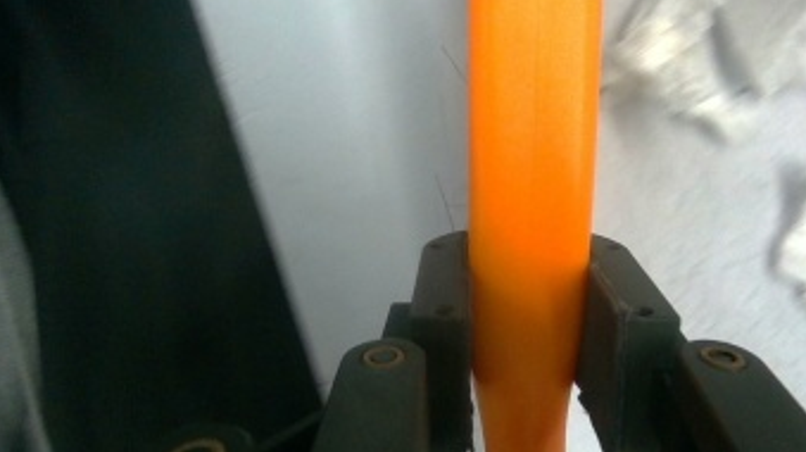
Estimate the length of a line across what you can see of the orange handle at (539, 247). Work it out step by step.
Physical span: about 2.0 cm
Opposite edges: (471, 247), (588, 247)
Span in the image = 588 - 471 = 117 px
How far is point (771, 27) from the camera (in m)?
0.157
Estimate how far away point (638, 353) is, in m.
0.076
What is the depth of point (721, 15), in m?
0.157
